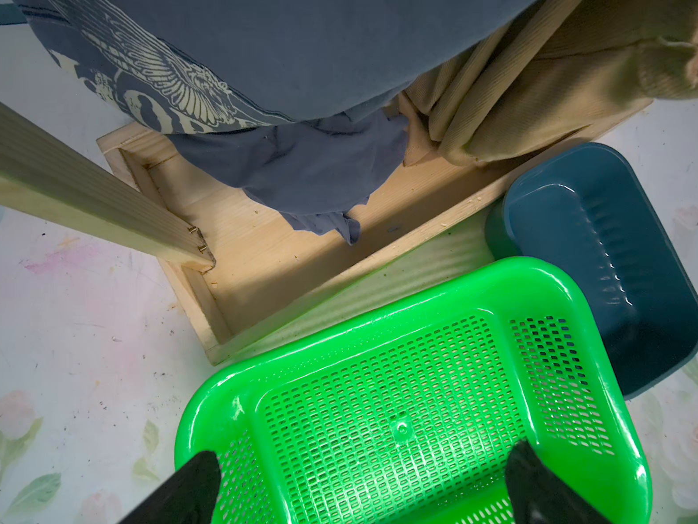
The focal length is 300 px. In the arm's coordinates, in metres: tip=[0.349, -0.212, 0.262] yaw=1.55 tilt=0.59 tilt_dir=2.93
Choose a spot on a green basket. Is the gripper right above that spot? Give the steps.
Green basket: pixel (362, 428)
Spot straight below the gripper: (334, 359)
Offset right in the picture ≈ 0.032 m
Offset up in the picture ≈ -0.073 m
Picture right, in the arm's axes = (cos(yaw), sin(yaw)) = (cos(1.55), sin(1.55)) = (0.021, 1.000)
Picture up, in the arm's axes = (-sin(yaw), cos(yaw)) = (-1.000, 0.021)
Move = offset right × picture right + offset up × picture up = 0.032 × (0.021, 1.000) + (-0.073) × (-1.000, 0.021) = (0.074, 0.030) m
New position = tip + move = (0.349, -0.212) + (0.074, 0.030) = (0.423, -0.182) m
Length of the move = √(0.074² + 0.030²) = 0.080 m
Lined up (within 0.02 m)? 0.080 ≥ 0.02, so no
